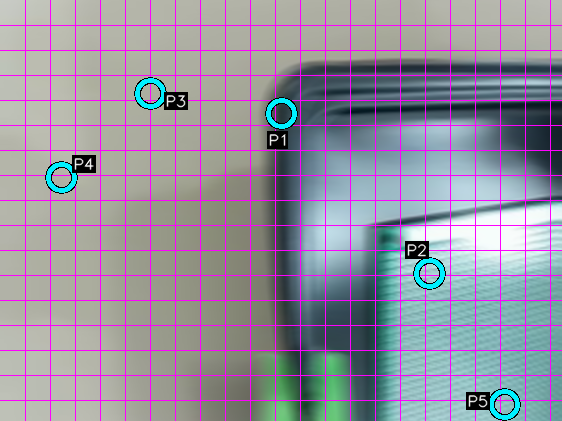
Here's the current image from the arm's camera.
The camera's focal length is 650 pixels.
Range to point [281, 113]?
11.4 cm
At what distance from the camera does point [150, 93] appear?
16.4 cm
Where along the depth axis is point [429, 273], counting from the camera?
16.0 cm
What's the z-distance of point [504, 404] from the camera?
18.1 cm
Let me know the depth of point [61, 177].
16.4 cm
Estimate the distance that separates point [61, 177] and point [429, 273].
9.9 cm
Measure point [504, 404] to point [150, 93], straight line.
13.6 cm
